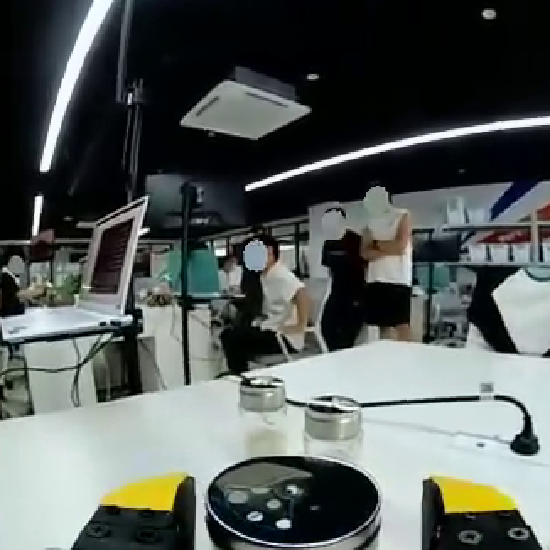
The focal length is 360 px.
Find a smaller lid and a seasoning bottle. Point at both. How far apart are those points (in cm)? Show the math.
Smaller lid: at (262, 392), depth ~ 32.0 cm
Seasoning bottle: at (333, 417), depth ~ 26.0 cm
Offset in the image plane ~ 6.1 cm
Depth offset = 32.0 - 26.0 = 6.0 cm
Distance = sqrt(offset in the image plane**2 + depth offset**2) = sqrt(6.1**2 + 6.0**2) = 8.6 cm
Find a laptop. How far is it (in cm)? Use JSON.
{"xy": [112, 253], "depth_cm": 69.3}
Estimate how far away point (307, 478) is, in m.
0.107
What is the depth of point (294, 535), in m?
0.079
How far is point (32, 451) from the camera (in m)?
0.303
